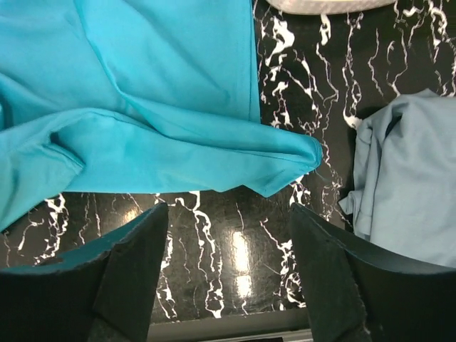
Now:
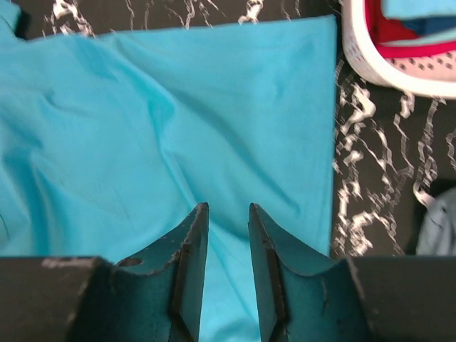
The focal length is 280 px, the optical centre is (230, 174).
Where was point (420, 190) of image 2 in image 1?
[349, 115]
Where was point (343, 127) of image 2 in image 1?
[267, 60]
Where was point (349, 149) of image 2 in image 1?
[274, 80]
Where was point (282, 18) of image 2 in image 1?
out of view
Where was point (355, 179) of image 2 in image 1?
[285, 110]
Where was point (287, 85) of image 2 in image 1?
[207, 24]
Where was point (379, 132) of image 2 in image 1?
[302, 62]
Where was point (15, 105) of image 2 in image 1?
out of view
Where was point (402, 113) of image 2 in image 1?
[322, 42]
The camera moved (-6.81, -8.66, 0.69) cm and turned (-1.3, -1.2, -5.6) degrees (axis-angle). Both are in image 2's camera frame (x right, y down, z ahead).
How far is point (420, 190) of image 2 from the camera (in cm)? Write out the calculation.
Match in image 1: (349, 115)
Lens distortion: small
Corrected for the turn = (349, 115) rotated by (1.3, 1.2, 5.6) degrees = (362, 120)
Parallax in y = 120 − 190 = -70 px
Pixels from centre = 120 − 174 = -54 px
Depth = (focal length × move down − pixels from centre × move ahead) / parallax = (280 × (-8.66) − (-54) × 0.69) / (-70) = (-2424.8 − (-37.26)) / (-70) = -2387.54 / (-70) = 34.1 cm
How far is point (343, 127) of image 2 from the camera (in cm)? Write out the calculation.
Match in image 1: (267, 60)
Lens distortion: small
Corrected for the turn = (267, 60) rotated by (1.3, 1.2, 5.6) degrees = (285, 57)
Parallax in y = 57 − 127 = -70 px
Pixels from centre = 57 − 174 = -117 px
Depth = (focal length × move down − pixels from centre × move ahead) / parallax = (280 × (-8.66) − (-117) × 0.69) / (-70) = (-2424.8 − (-80.73)) / (-70) = -2344.07 / (-70) = 33.5 cm
